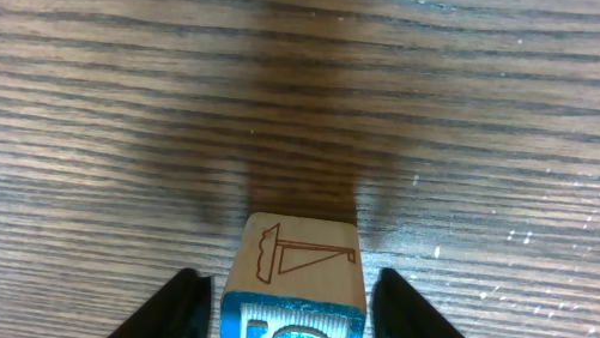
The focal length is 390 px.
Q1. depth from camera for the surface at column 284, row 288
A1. 81 millimeters

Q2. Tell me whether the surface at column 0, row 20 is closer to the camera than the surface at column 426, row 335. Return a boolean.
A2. false

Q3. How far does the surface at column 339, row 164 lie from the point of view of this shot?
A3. 99 millimeters

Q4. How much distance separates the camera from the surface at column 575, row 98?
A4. 88 millimeters

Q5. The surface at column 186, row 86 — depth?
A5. 93 millimeters

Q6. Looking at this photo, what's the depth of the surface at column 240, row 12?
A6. 85 millimeters

